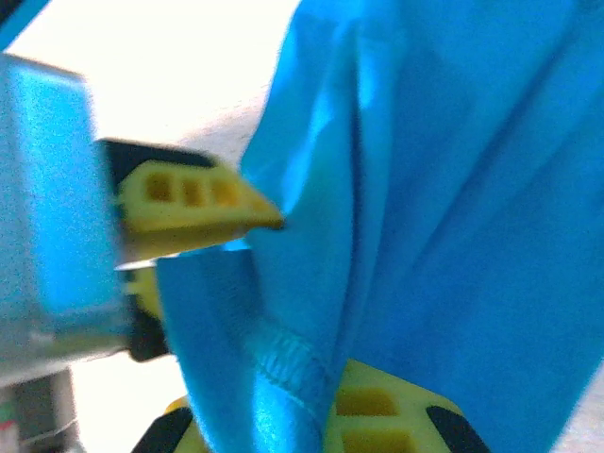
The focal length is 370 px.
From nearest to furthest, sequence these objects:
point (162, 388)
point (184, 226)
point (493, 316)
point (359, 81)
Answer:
point (184, 226) < point (493, 316) < point (359, 81) < point (162, 388)

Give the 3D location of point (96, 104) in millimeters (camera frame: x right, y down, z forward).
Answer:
(-239, -146, 423)

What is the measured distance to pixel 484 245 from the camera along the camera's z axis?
0.838ft

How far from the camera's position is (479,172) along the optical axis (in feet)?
0.863

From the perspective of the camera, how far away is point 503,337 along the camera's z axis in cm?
23.8

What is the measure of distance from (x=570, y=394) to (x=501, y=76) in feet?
0.715

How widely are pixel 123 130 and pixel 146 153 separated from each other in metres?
0.332

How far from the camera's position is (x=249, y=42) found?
0.387 m

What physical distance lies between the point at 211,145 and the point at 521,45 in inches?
10.76

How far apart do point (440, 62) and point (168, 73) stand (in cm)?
28.6

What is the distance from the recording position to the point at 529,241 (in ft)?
0.814

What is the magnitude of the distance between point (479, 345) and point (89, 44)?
53.5 cm

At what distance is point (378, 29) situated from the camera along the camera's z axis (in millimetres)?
299

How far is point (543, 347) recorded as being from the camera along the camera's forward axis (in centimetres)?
23.2

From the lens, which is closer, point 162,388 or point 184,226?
point 184,226

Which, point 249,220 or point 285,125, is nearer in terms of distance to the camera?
point 249,220

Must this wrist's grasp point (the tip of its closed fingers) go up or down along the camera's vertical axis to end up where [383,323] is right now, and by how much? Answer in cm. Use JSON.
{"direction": "down", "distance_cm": 2.7}

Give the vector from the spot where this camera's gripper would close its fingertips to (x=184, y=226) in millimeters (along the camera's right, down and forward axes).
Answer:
(-39, -36, 22)

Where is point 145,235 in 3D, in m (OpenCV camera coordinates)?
(-0.048, 0.002, 0.111)

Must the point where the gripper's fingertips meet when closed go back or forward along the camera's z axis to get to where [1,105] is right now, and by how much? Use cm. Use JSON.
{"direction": "back", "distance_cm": 4.6}

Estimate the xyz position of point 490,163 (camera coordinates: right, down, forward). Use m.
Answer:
(0.133, -0.048, 0.262)

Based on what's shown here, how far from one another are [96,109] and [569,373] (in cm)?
50.1

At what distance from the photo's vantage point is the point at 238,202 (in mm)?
134

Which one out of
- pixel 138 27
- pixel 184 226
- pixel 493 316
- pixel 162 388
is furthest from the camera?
pixel 138 27

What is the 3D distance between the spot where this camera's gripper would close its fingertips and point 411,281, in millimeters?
180

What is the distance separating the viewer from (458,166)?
0.862ft

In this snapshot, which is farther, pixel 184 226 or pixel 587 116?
pixel 587 116
